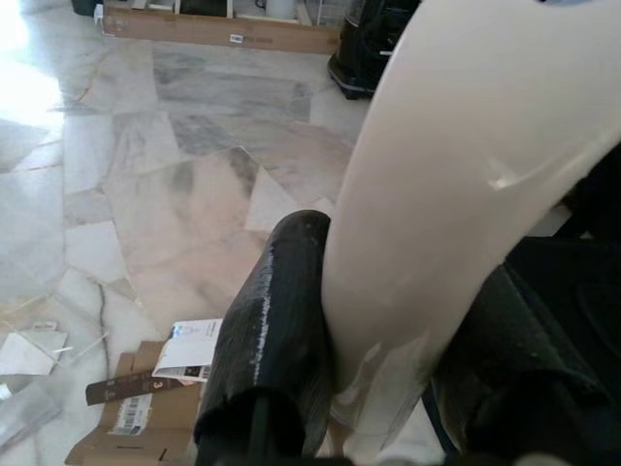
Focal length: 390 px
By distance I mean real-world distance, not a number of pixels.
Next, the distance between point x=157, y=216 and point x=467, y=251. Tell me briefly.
Best guess: 1039 mm.
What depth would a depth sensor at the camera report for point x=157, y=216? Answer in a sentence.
The depth is 1037 mm.
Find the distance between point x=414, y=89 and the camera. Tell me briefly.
Somewhere near 87 mm.
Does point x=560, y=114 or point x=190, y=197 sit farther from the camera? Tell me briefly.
Point x=190, y=197, I'd say.
